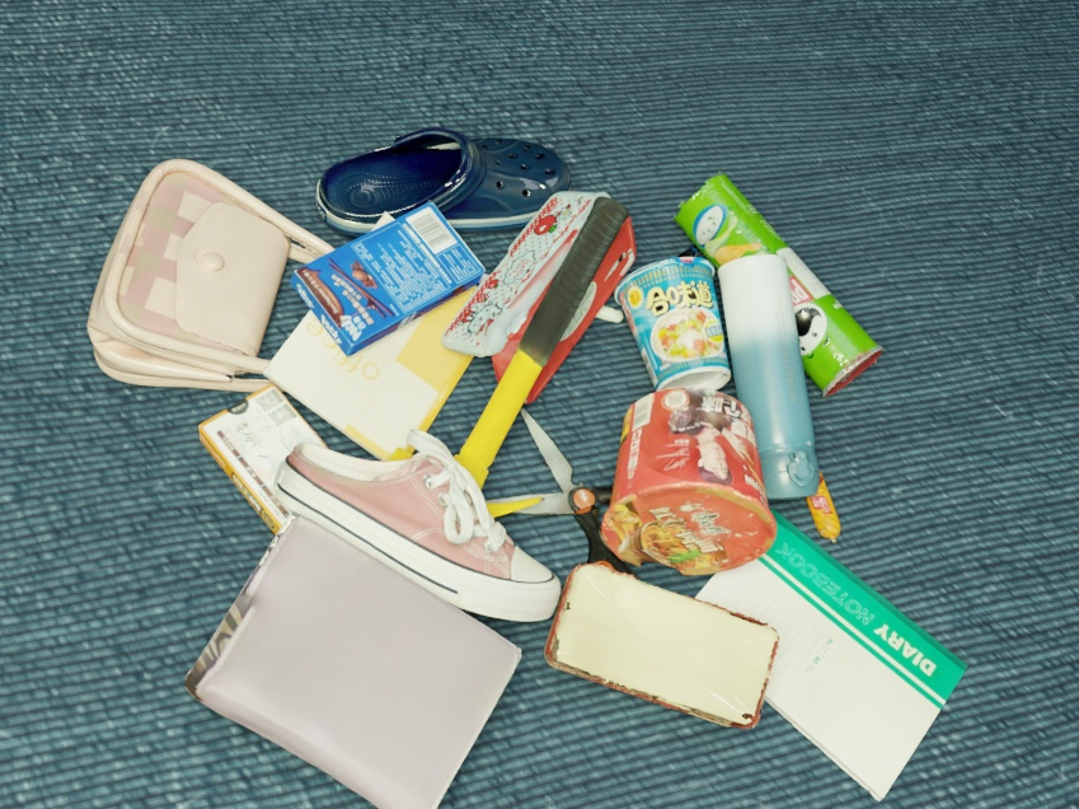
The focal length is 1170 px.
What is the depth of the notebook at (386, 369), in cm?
103.5
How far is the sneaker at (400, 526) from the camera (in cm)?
89.3
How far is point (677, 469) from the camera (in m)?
0.893
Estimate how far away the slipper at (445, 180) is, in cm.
113.1
